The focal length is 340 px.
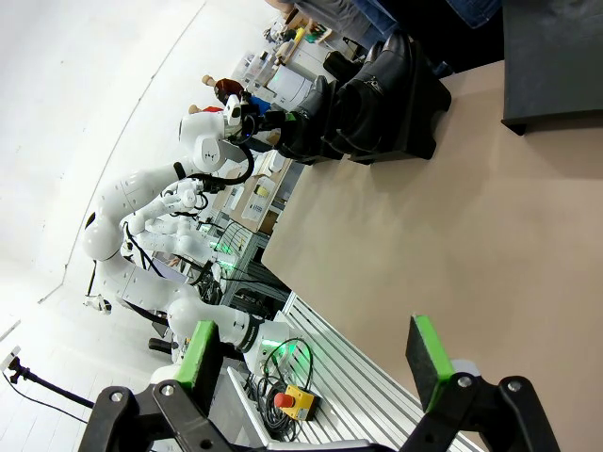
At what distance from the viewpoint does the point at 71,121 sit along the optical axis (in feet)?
9.379

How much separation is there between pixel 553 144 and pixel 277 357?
944 millimetres

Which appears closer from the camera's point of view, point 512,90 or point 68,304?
point 512,90

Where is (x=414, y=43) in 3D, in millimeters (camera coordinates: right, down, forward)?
(226, -381, 590)

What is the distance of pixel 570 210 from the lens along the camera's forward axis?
315 mm

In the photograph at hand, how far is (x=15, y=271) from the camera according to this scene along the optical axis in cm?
277.4

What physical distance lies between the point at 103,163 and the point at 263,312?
7.536 ft

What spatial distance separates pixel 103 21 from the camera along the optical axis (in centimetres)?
273.0

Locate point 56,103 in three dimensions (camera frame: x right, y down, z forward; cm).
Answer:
(-260.1, -137.0, 275.0)

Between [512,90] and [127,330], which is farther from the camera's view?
[127,330]

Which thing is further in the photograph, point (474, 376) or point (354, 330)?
point (354, 330)

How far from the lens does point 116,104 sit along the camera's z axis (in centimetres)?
299.7

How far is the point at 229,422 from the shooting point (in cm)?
100.3

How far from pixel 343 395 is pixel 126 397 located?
2.443 ft

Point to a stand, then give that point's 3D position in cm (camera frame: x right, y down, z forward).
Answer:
(415, 132), at (20.9, -18.6, 59.0)

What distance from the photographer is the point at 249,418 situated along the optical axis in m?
0.900

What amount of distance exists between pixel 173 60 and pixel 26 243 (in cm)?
256.2

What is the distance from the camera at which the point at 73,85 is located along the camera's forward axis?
278.3cm
